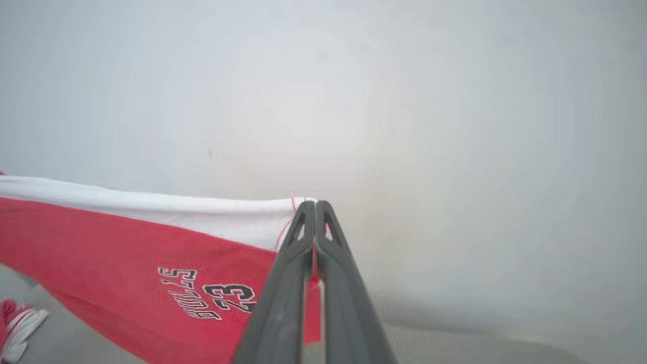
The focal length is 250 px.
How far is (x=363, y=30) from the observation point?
0.30 meters

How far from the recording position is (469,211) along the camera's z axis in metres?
0.34

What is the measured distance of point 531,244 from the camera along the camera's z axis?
1.096 feet

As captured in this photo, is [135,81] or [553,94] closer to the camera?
[553,94]

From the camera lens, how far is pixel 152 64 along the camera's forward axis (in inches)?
15.12

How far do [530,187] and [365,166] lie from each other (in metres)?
0.20

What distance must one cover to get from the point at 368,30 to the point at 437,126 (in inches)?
5.67

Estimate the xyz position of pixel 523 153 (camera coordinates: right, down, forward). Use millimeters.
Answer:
(248, -33, 297)

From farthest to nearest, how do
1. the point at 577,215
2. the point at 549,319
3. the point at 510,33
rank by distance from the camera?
the point at 549,319
the point at 577,215
the point at 510,33

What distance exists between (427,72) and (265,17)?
218 mm

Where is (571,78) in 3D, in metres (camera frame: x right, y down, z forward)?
(0.284, -0.116, 0.266)

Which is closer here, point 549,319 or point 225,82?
point 225,82

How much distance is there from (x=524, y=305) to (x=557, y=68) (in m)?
0.35

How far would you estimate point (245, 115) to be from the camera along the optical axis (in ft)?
1.17

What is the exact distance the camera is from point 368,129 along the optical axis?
325 millimetres

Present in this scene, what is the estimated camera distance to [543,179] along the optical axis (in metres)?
0.30

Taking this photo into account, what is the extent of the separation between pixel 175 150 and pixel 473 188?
0.47 m

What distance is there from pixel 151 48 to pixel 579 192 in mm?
630

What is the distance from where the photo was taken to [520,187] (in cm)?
30.4

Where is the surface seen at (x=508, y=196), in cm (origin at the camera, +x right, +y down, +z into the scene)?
(24.0, 2.0, 31.3)

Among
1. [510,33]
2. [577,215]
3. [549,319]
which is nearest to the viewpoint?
[510,33]

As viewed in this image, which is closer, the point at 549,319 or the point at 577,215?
the point at 577,215

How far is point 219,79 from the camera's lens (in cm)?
35.4
